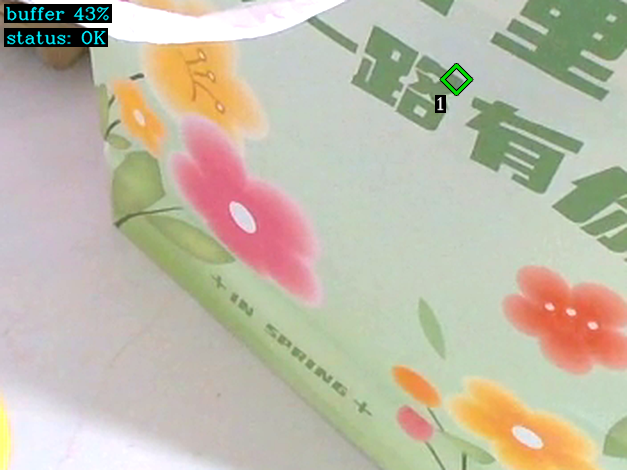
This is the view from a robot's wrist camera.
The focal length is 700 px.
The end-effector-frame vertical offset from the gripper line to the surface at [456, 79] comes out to 26 mm up.
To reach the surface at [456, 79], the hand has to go right.
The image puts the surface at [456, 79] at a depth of 136 mm.
